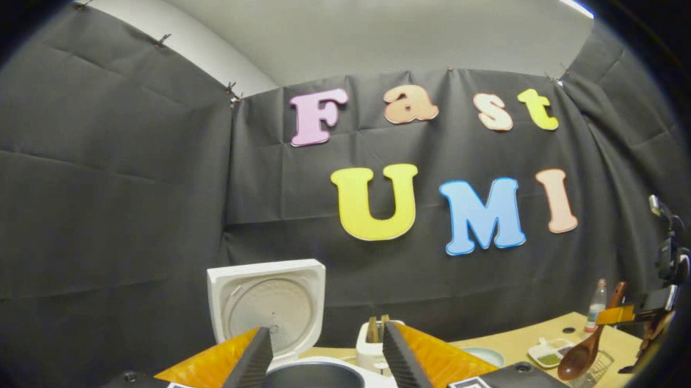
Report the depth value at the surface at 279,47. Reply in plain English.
Depth: 227.3 centimetres.

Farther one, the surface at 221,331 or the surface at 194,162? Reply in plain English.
The surface at 194,162 sits farther back.

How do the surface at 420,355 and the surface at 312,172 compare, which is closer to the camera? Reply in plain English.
The surface at 420,355 is in front.

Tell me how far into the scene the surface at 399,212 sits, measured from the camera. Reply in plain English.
95.1 centimetres.

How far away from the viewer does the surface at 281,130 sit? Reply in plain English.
Estimated at 119.7 centimetres.

